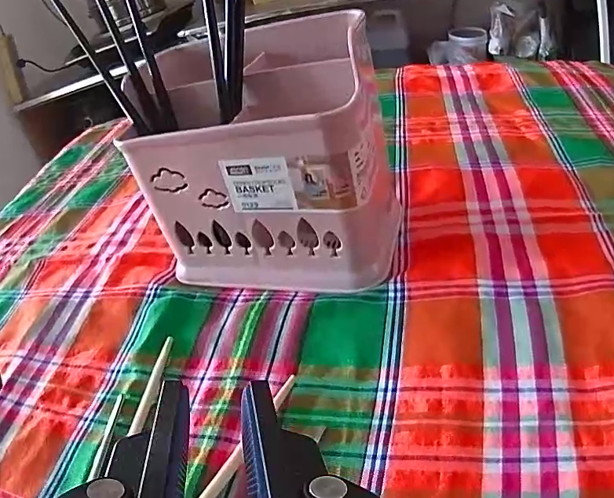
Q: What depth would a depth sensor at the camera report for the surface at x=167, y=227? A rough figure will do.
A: 30 cm.
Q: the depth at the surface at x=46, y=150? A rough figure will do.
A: 145 cm.
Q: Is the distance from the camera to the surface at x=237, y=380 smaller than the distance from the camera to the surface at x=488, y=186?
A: Yes.
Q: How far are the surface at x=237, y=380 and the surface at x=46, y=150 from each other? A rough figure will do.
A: 153 cm.
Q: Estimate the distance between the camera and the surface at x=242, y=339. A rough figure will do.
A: 26 cm.
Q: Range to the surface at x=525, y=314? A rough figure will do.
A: 23 cm.
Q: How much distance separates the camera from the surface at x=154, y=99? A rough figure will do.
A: 29 cm.
